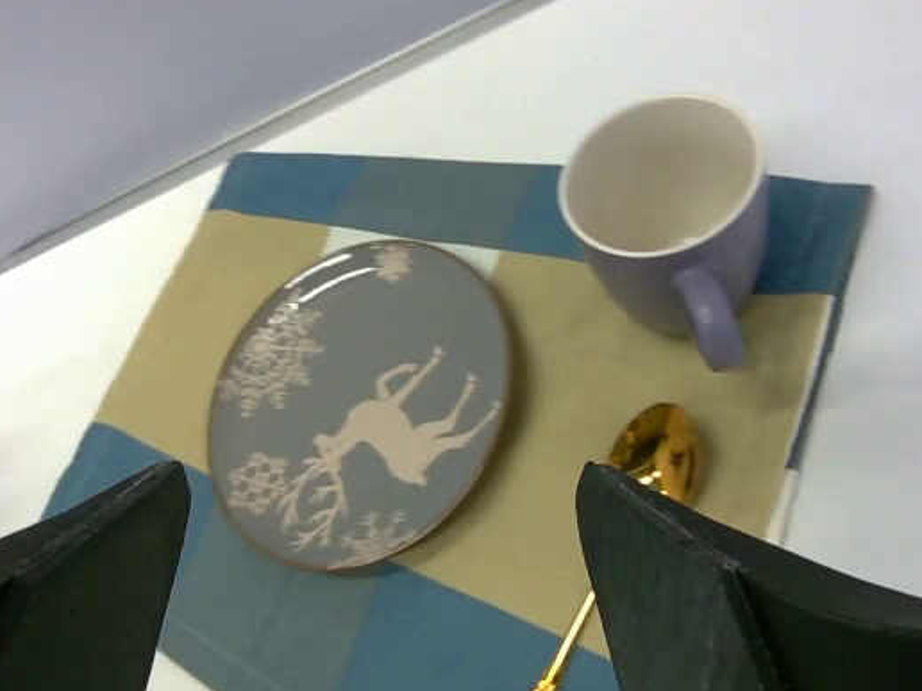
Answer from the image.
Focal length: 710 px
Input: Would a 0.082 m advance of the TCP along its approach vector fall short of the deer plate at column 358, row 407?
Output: Yes
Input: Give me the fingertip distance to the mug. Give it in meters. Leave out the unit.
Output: 0.253
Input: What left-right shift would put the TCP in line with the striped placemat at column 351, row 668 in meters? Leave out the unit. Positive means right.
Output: -0.015
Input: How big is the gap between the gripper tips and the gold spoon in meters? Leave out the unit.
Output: 0.212
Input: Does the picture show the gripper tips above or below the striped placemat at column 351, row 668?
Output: Above
